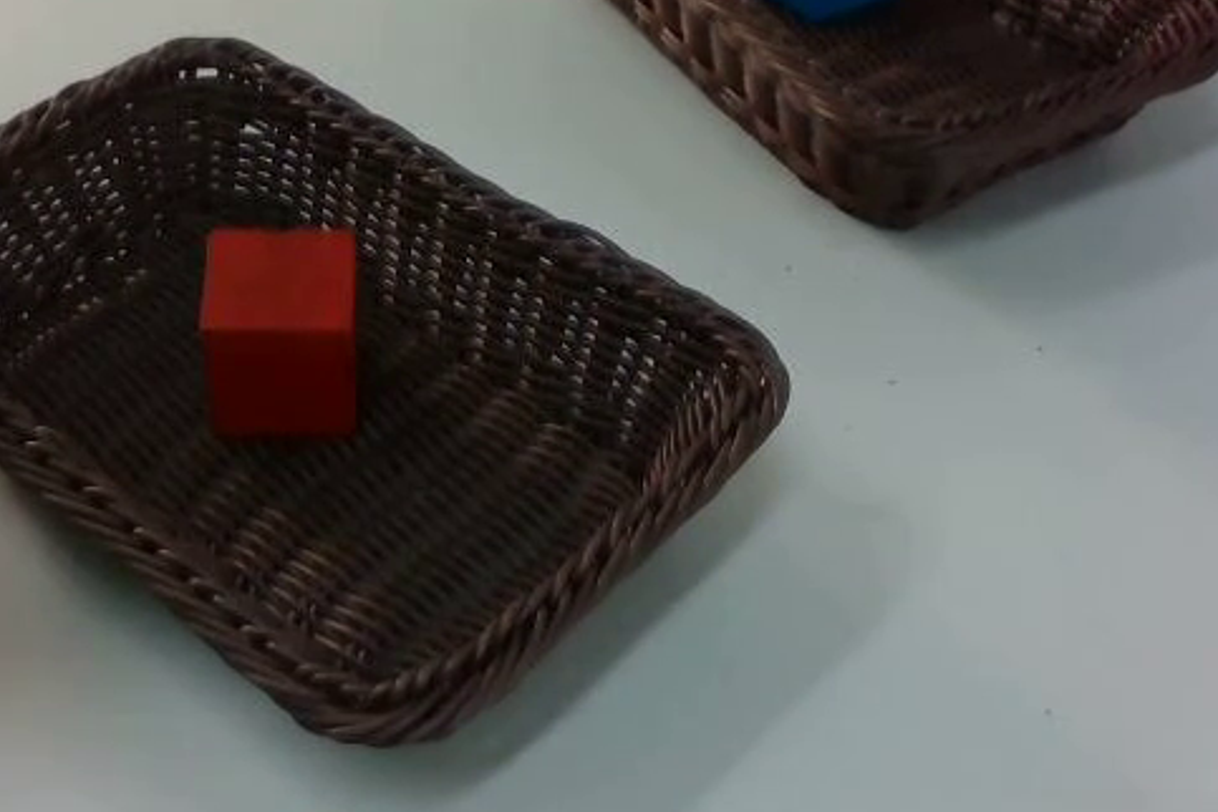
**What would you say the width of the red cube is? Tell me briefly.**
Something like 4.7 cm.

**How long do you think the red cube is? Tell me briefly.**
Around 6.6 cm long.

